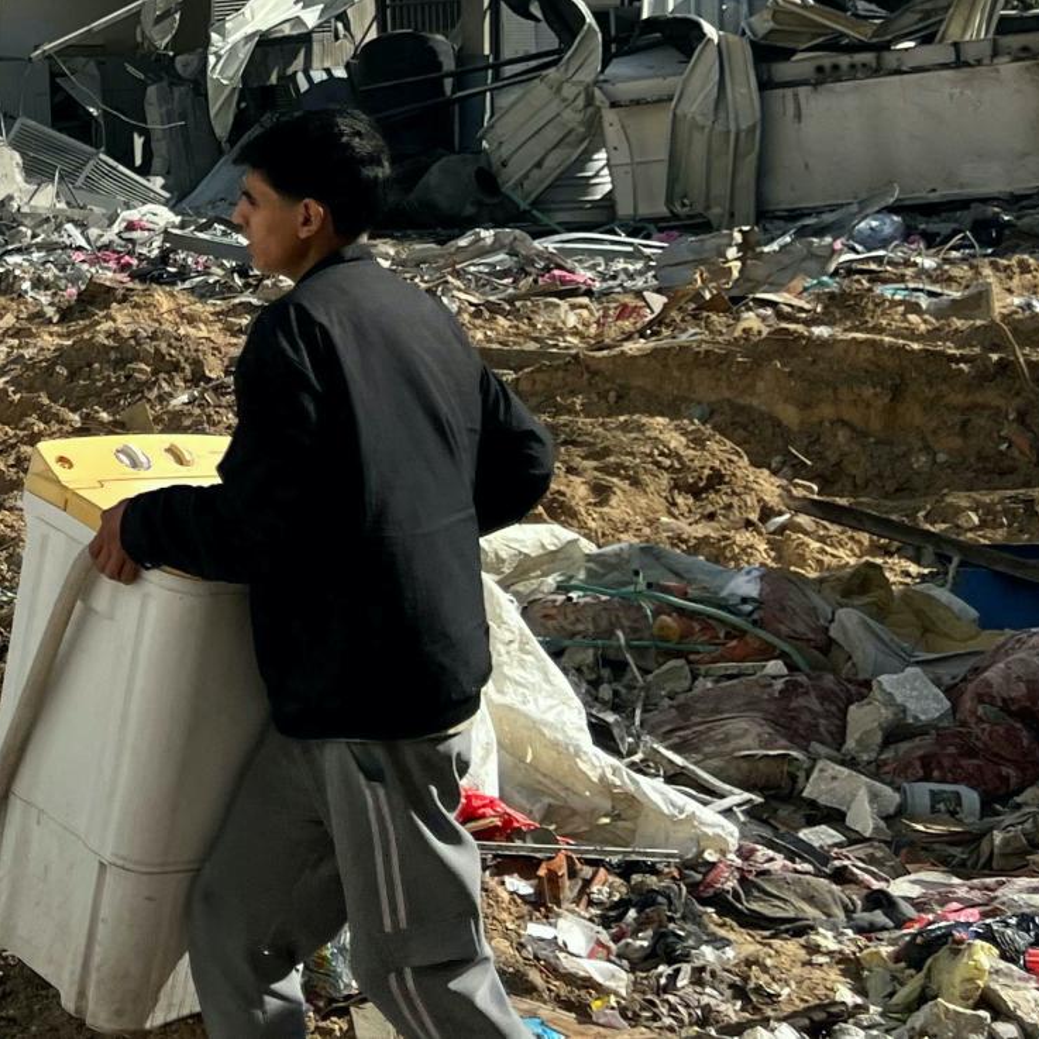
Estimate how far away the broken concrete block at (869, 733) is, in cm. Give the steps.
Endpoints: (868, 696), (868, 761)
True size ≈ 15.3 cm
Size in the image = 761 − 696 = 65 px
Focal length ≈ 2150 px
Depth = focal length × true size / size in the image = 2150 × 15.3 / 65 = 506.1 cm
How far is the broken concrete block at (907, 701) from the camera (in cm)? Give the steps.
Endpoints: (886, 674), (942, 723)
True size ≈ 18.0 cm
Size in the image = √((942 − 886)² + (723 − 674)²) = 74 px
Depth = focal length × true size / size in the image = 2150 × 18.0 / 74 = 523.0 cm
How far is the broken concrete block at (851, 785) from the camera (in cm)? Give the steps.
Endpoints: (808, 776), (896, 813)
True size ≈ 21.3 cm
Size in the image = √((896 − 808)² + (813 − 776)²) = 95 px
Depth = focal length × true size / size in the image = 2150 × 21.3 / 95 = 482.1 cm
